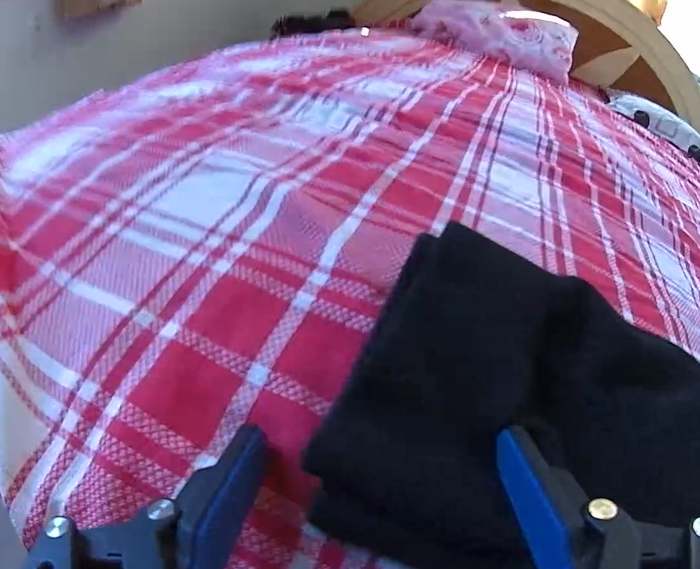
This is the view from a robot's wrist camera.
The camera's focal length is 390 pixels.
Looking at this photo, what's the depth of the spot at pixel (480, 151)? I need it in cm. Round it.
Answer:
32
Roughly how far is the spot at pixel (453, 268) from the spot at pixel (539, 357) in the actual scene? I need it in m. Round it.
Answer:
0.05
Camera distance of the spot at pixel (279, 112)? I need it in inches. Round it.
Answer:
12
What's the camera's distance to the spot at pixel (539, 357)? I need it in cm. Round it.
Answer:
12
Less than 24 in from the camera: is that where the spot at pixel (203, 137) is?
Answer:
Yes
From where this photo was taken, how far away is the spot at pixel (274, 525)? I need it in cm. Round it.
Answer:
10
